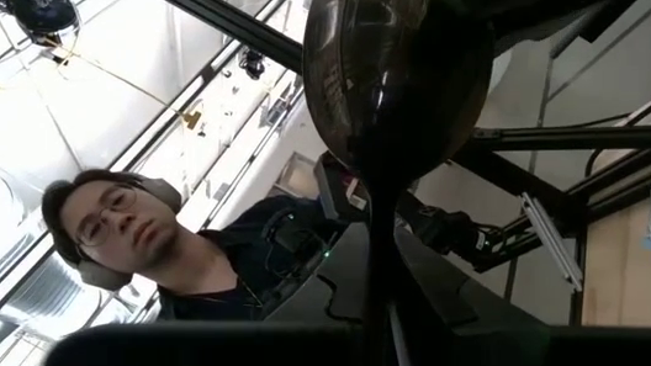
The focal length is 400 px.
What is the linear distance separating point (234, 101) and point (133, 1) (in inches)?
60.61

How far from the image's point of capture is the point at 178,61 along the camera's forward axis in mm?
3488

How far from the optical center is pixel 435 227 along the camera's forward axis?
2.613 ft

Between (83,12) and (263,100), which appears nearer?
(83,12)

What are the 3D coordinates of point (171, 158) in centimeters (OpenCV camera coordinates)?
(-141.5, -22.9, 375.8)

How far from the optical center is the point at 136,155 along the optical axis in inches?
116.64

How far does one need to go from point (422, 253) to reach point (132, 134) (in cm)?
375.9

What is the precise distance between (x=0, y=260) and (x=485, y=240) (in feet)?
9.921

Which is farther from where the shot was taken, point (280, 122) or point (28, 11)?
point (280, 122)

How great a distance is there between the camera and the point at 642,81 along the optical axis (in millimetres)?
2007

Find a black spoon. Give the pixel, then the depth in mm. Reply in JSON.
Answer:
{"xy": [396, 62], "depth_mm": 88}

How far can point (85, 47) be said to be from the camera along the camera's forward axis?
8.970ft

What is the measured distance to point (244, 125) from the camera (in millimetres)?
4478

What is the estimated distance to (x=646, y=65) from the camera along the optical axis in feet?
6.742

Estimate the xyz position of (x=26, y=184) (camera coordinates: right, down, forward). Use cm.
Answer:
(-197.6, 0.7, 271.7)

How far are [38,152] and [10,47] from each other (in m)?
0.704

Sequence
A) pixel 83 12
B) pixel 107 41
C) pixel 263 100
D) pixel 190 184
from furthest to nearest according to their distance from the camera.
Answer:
pixel 263 100, pixel 190 184, pixel 107 41, pixel 83 12

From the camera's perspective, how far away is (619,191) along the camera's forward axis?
53.4 centimetres
